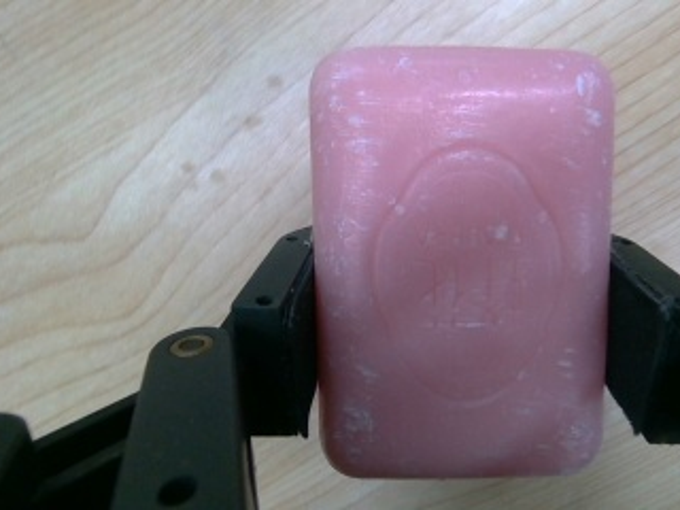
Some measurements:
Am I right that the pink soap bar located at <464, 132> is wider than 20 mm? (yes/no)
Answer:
yes
